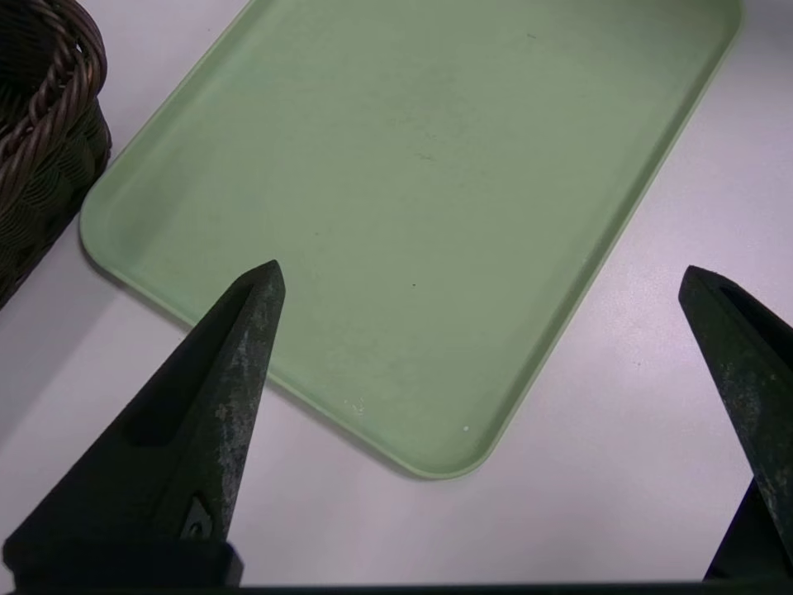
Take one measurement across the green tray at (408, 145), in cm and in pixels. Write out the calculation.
True size ≈ 27.2 cm
Edges: (227, 30), (606, 255)
Size in pixels = √((606 − 227)² + (255 − 30)²) = 441 px
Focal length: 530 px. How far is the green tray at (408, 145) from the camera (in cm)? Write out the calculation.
Depth = focal length × true size / size in pixels = 530 × 27.2 / 441 = 32.7 cm
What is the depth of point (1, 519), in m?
0.277
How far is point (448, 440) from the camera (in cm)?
29.8
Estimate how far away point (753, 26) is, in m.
0.364
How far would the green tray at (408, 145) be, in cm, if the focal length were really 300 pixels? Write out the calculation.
Depth = focal length × true size / size in pixels = 300 × 27.2 / 441 = 18.5 cm
